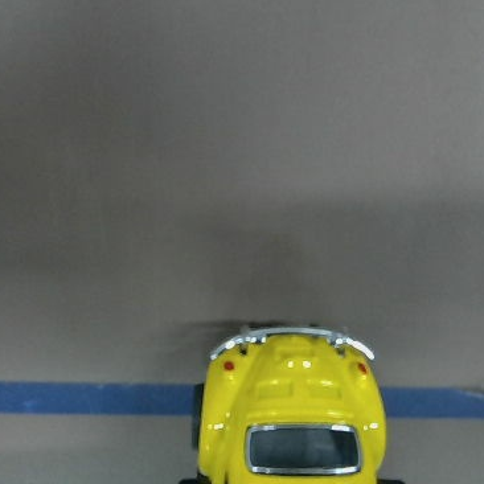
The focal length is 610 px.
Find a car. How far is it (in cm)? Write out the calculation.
Location: (292, 410)
Endpoints: (199, 469), (377, 469)
Span in the image = 377 - 199 = 178 px
Physical span ~ 4.1 cm
Distance = focal length * physical span / span in the image = 610 * 4.1 / 178 = 14.1 cm
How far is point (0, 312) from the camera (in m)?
0.17
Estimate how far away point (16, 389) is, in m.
0.18
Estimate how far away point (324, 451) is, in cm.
13.3
